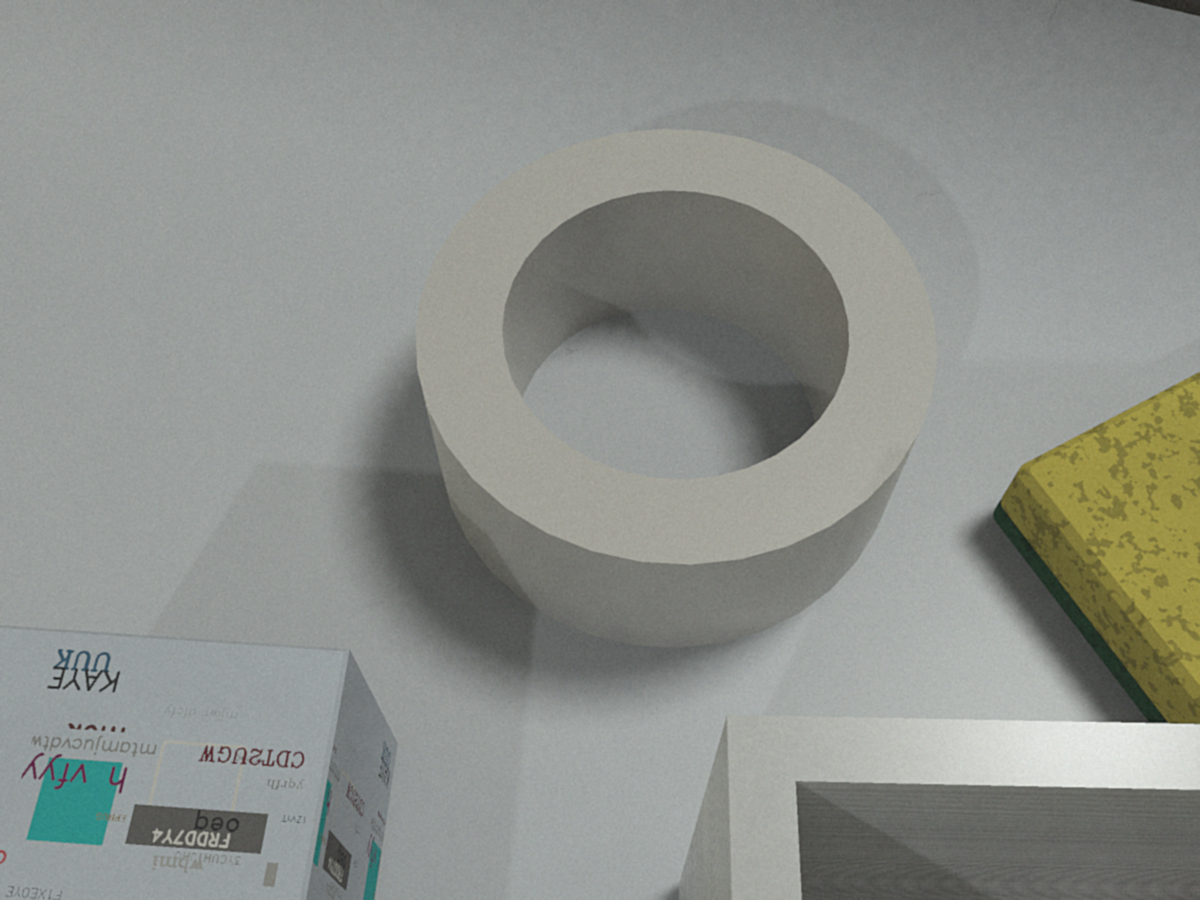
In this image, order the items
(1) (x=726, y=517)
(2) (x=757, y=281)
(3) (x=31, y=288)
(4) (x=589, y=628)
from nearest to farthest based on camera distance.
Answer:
(1) (x=726, y=517), (4) (x=589, y=628), (2) (x=757, y=281), (3) (x=31, y=288)

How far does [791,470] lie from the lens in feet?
0.86

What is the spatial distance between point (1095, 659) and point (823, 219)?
0.390 ft

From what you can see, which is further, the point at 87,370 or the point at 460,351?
the point at 87,370

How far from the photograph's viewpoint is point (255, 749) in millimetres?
220

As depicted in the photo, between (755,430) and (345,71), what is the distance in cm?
16.9

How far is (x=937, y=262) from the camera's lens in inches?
13.67

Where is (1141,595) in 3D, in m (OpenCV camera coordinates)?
(0.116, 0.031, 0.274)

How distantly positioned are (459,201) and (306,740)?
0.18m

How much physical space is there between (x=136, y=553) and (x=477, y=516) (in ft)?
0.29

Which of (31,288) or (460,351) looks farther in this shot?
(31,288)

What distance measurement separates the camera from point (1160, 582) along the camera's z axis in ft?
0.90

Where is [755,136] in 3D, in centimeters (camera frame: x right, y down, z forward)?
(4.5, -9.1, 36.9)

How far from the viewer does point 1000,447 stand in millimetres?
320

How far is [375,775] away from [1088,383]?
0.665 feet

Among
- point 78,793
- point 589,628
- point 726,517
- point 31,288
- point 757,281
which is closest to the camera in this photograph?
point 78,793

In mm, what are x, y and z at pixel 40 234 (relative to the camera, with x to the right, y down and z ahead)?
(-155, -60, 353)

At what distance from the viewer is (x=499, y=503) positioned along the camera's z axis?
0.26m

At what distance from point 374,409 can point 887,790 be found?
0.20 meters

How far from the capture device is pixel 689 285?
1.082 ft

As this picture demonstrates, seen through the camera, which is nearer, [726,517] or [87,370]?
[726,517]

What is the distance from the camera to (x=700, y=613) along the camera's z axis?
277 millimetres

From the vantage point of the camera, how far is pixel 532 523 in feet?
0.84
